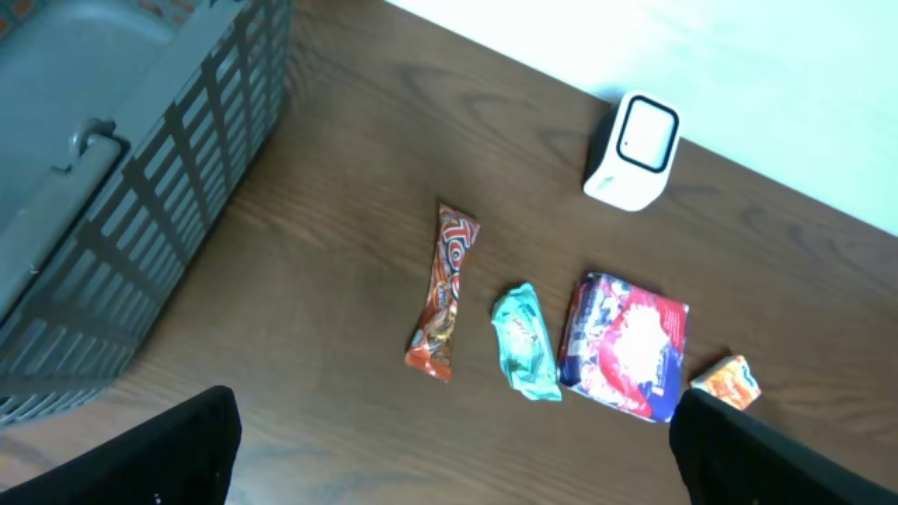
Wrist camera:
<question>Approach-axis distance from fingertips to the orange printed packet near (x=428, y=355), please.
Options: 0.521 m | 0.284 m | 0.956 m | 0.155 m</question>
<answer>0.284 m</answer>
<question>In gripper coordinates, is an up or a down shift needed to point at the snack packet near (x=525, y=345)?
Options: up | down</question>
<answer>down</answer>
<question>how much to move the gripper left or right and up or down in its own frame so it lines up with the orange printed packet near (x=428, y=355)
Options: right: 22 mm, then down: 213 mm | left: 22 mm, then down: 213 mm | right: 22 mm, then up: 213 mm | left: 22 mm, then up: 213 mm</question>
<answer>left: 22 mm, then down: 213 mm</answer>
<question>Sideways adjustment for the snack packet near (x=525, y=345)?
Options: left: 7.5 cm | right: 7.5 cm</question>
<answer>right: 7.5 cm</answer>
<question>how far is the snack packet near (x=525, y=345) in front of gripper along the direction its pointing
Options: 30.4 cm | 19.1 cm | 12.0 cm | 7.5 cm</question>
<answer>30.4 cm</answer>
